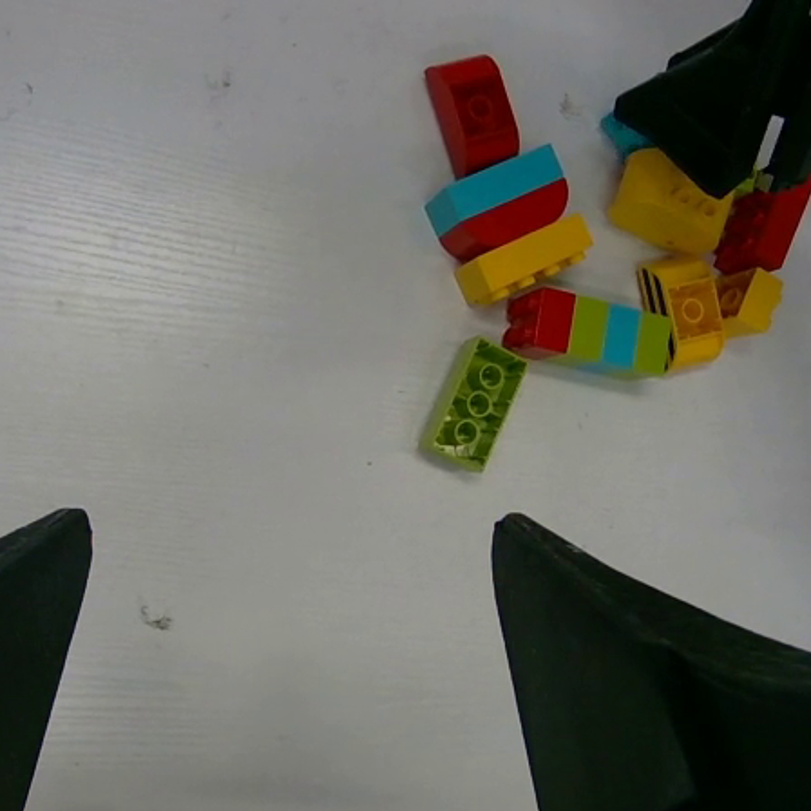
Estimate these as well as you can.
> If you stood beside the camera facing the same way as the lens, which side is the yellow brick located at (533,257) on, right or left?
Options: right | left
right
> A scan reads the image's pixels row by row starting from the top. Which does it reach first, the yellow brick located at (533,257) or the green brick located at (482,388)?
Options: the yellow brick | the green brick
the yellow brick
